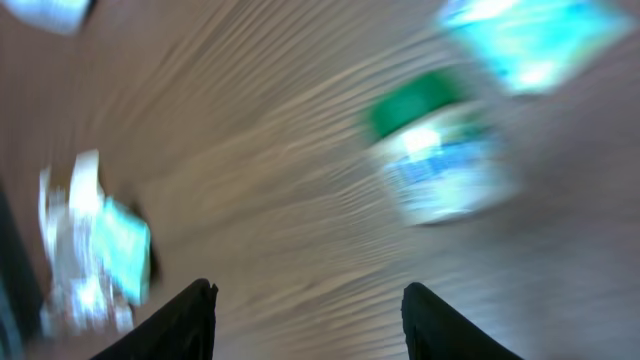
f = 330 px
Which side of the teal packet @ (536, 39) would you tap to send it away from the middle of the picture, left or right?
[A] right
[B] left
[B]
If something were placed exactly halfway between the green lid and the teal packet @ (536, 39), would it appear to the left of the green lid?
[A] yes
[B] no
[B]
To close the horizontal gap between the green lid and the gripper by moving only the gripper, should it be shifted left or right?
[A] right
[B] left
[A]
